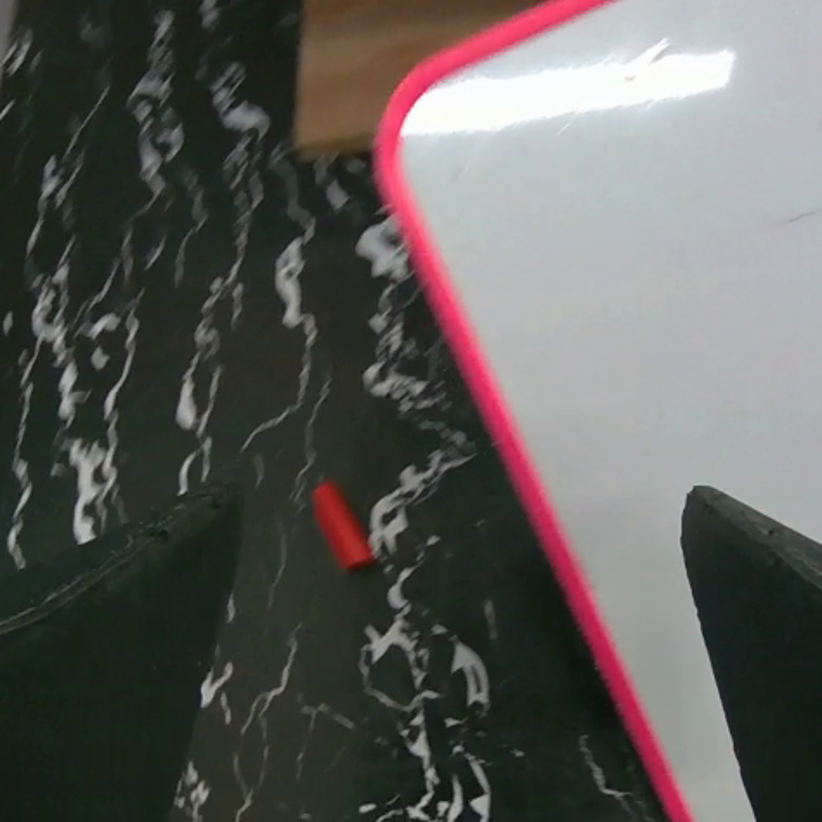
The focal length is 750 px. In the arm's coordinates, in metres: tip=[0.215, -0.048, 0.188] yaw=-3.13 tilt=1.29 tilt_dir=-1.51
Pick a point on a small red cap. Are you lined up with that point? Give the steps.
Small red cap: pixel (342, 524)
Going straight down, the gripper lands at: (534, 621)
Offset right in the image ≈ -0.083 m
Offset up in the image ≈ 0.042 m
Image right, in the arm's axes = (cos(yaw), sin(yaw)) = (cos(-3.13), sin(-3.13)) = (-1.000, -0.012)
Image up, in the arm's axes = (-sin(yaw), cos(yaw)) = (0.012, -1.000)
Move = offset right × image right + offset up × image up = -0.083 × (-1.000, -0.012) + 0.042 × (0.012, -1.000) = (0.084, -0.041) m
Goal = tip + move = (0.215, -0.048) + (0.084, -0.041) = (0.299, -0.089) m
Distance to move = √(0.084² + (-0.041)²) = 0.093 m
Lined up (within 0.02 m)? 0.093 ≥ 0.02, so no
